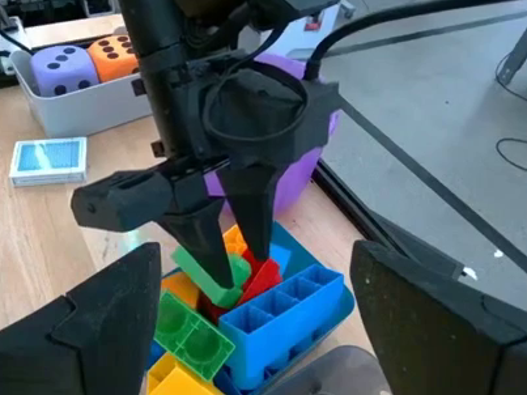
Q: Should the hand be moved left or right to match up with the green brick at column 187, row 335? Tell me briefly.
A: That's left.
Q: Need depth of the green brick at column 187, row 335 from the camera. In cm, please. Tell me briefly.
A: It's roughly 29.9 cm from the lens.
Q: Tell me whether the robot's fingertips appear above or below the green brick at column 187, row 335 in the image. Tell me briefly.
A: The robot's fingertips appear above the green brick at column 187, row 335 in the image.
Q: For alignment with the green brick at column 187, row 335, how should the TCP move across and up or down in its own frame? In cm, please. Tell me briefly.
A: Go 2.9 cm left and 14.8 cm down.
